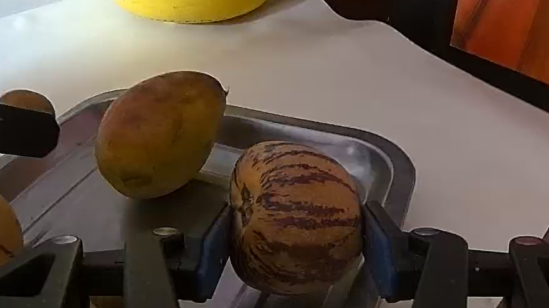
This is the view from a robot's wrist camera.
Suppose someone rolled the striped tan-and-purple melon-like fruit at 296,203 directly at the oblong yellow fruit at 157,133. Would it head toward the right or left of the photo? left
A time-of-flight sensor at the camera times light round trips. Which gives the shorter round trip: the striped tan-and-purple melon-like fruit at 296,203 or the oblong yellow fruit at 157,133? the striped tan-and-purple melon-like fruit
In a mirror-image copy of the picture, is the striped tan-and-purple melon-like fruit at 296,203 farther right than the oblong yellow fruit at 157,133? no
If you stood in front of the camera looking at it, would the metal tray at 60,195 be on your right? yes
